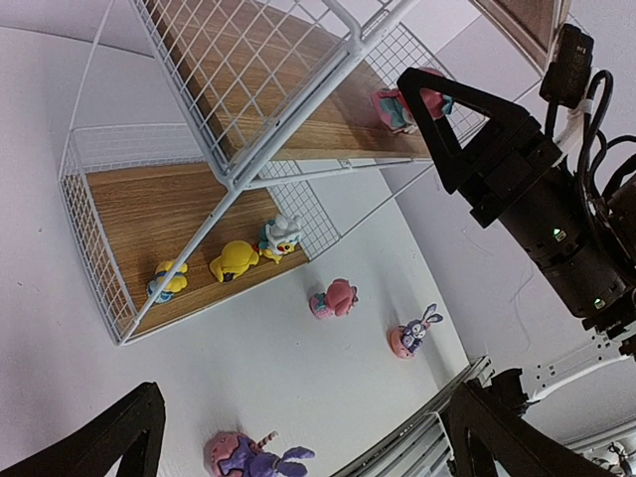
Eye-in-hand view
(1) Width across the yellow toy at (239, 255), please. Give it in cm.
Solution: 3.5
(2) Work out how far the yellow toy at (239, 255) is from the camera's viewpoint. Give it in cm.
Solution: 34.9
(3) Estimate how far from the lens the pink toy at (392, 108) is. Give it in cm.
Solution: 22.3
